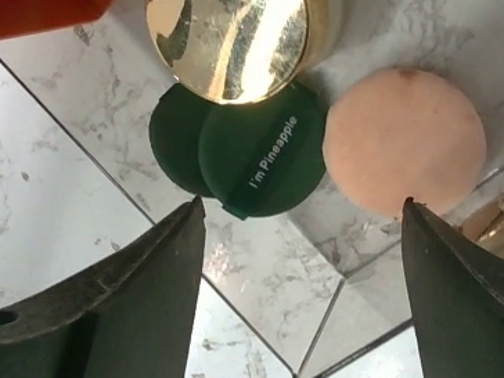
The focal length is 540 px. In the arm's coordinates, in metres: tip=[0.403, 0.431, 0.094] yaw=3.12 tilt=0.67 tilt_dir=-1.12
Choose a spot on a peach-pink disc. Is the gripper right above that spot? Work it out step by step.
Peach-pink disc: at (405, 141)
Going straight down, the gripper lands at: (356, 155)
Offset right in the picture ≈ 0.018 m
Offset up in the picture ≈ 0.006 m
Picture right, in the arm's axes = (cos(yaw), sin(yaw)) = (cos(3.12), sin(3.12)) = (-1.000, 0.022)
Picture up, in the arm's axes = (-sin(yaw), cos(yaw)) = (-0.022, -1.000)
Move = offset right * picture right + offset up * picture up = 0.018 * (-1.000, 0.022) + 0.006 * (-0.022, -1.000) = (-0.018, -0.006) m
Goal = tip + move = (0.403, 0.431) + (-0.018, -0.006) = (0.385, 0.425) m
Length of the move = sqrt((-0.018)^2 + (-0.006)^2) = 0.019 m
Lined up (within 0.02 m)? 0.019 < 0.02, so yes
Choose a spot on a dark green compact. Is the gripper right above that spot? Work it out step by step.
Dark green compact: at (240, 153)
Going straight down, the gripper lands at: (356, 155)
Offset right in the picture ≈ -0.039 m
Offset up in the picture ≈ 0.002 m
Picture right, in the arm's axes = (cos(yaw), sin(yaw)) = (cos(3.12), sin(3.12)) = (-1.000, 0.022)
Picture up, in the arm's axes = (-sin(yaw), cos(yaw)) = (-0.022, -1.000)
Move = offset right * picture right + offset up * picture up = -0.039 * (-1.000, 0.022) + 0.002 * (-0.022, -1.000) = (0.039, -0.003) m
Goal = tip + move = (0.403, 0.431) + (0.039, -0.003) = (0.442, 0.428) m
Length of the move = sqrt(0.039^2 + (-0.003)^2) = 0.039 m
Lined up (within 0.02 m)? 0.039 >= 0.02, so no
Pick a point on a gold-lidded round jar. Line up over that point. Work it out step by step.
Gold-lidded round jar: at (236, 11)
Going straight down, the gripper lands at: (356, 155)
Offset right in the picture ≈ -0.027 m
Offset up in the picture ≈ 0.053 m
Picture right, in the arm's axes = (cos(yaw), sin(yaw)) = (cos(3.12), sin(3.12)) = (-1.000, 0.022)
Picture up, in the arm's axes = (-sin(yaw), cos(yaw)) = (-0.022, -1.000)
Move = offset right * picture right + offset up * picture up = -0.027 * (-1.000, 0.022) + 0.053 * (-0.022, -1.000) = (0.026, -0.054) m
Goal = tip + move = (0.403, 0.431) + (0.026, -0.054) = (0.429, 0.377) m
Length of the move = sqrt(0.026^2 + (-0.054)^2) = 0.060 m
Already lined up (within 0.02 m)? 0.060 >= 0.02, so no
